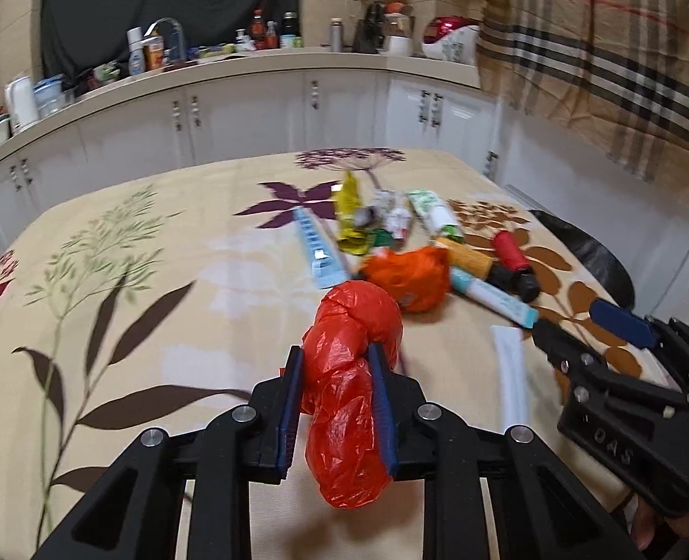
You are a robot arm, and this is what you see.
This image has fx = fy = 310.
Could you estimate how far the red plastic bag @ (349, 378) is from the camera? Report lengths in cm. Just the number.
10.2
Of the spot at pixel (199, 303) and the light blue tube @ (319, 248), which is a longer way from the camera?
light blue tube @ (319, 248)
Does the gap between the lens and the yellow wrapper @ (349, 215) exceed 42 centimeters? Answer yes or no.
no
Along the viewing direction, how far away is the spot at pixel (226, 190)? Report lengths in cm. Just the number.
34.6
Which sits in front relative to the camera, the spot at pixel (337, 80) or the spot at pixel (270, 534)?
spot at pixel (270, 534)
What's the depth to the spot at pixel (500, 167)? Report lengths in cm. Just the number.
70.3
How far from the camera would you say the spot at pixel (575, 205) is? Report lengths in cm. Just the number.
51.8
